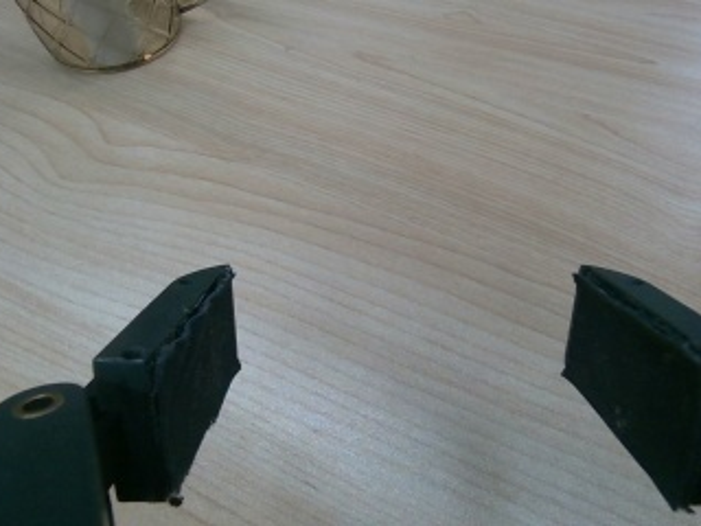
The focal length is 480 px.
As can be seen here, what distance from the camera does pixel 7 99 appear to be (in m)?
0.234

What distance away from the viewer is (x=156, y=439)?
0.069 m

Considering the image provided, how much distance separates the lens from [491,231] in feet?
0.596

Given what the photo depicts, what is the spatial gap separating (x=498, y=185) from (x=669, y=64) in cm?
12.9

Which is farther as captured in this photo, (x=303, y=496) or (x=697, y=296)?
(x=697, y=296)

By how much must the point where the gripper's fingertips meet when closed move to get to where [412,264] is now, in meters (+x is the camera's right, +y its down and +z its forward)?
(0.012, -0.006, 0.063)

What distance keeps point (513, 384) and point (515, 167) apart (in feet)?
0.314

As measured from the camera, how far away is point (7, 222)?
19.1 centimetres

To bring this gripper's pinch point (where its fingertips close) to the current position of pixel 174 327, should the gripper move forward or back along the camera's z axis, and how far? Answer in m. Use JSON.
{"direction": "back", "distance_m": 0.037}

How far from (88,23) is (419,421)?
229 mm

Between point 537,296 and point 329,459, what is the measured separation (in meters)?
0.089

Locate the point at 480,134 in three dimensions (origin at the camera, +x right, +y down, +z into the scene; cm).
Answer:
(5.8, -5.7, 21.1)

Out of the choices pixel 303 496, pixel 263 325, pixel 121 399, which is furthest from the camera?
pixel 263 325

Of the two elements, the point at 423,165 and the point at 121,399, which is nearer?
the point at 121,399

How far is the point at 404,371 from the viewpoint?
152 millimetres

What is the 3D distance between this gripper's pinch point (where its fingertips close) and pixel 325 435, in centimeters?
5.7

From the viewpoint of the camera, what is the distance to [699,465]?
0.210ft

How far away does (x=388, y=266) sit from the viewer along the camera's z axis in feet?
0.572

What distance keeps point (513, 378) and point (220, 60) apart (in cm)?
20.9

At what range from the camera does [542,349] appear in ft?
0.509

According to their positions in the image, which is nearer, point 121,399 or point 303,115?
point 121,399

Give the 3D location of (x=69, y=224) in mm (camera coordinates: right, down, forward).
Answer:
(-111, -15, 189)

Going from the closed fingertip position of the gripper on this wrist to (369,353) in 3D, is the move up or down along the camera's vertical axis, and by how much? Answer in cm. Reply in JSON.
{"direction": "down", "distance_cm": 2.3}

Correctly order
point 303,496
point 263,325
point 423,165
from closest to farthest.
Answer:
1. point 303,496
2. point 263,325
3. point 423,165

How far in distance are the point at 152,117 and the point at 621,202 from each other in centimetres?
20.9

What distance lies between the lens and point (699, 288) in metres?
0.166

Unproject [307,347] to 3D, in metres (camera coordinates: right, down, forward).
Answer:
(-0.014, 0.028, 0.158)
